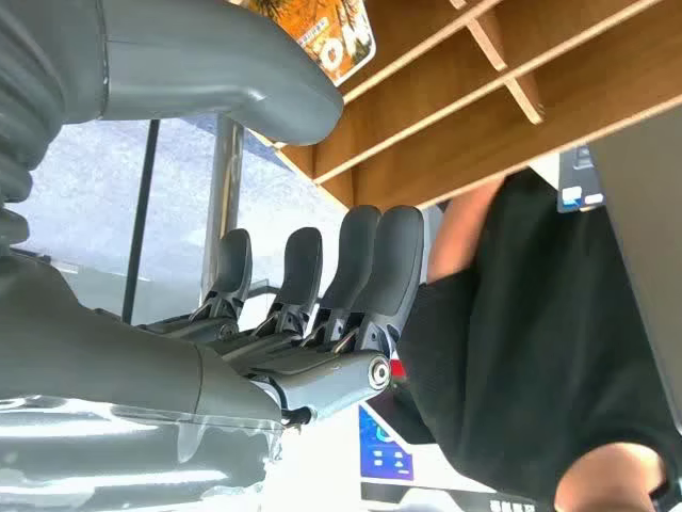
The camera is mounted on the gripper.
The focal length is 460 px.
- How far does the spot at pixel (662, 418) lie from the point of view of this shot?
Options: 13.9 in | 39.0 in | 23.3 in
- 23.3 in
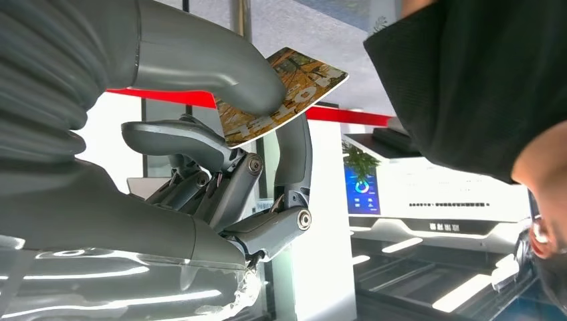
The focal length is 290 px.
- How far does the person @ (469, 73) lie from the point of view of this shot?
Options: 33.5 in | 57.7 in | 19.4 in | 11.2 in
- 19.4 in
